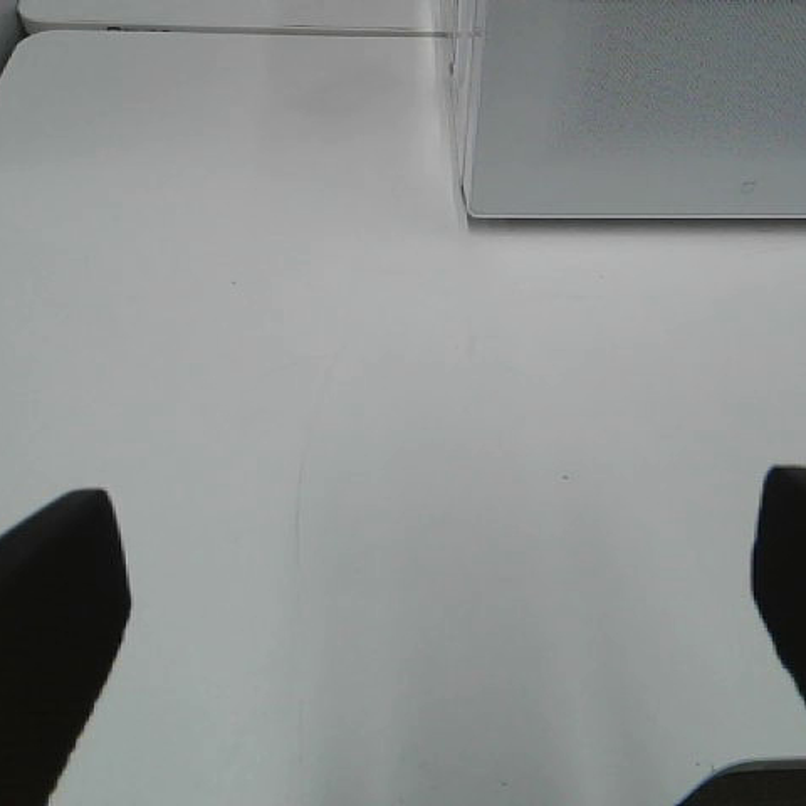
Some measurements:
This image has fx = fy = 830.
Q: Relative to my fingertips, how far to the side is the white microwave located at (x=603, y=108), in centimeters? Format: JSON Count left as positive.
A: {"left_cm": -10}
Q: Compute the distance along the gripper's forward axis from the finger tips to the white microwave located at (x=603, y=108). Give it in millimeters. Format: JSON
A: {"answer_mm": 400}
